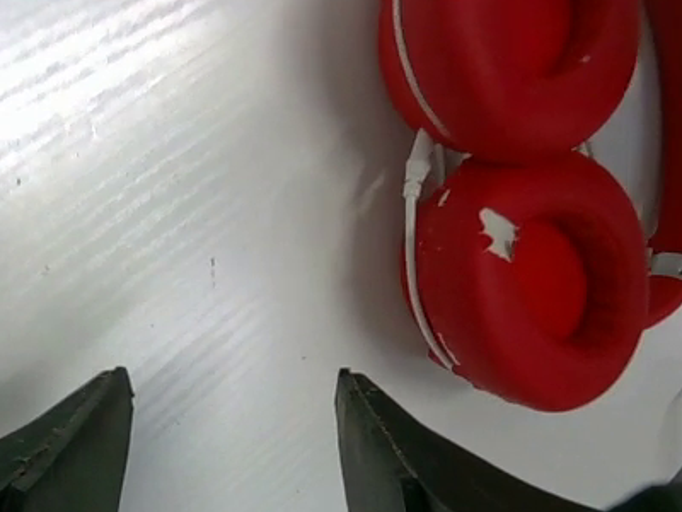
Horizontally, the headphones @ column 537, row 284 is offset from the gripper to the right.
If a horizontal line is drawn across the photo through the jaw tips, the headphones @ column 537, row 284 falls above it.
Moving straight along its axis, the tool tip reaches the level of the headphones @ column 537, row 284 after 5.8 centimetres.
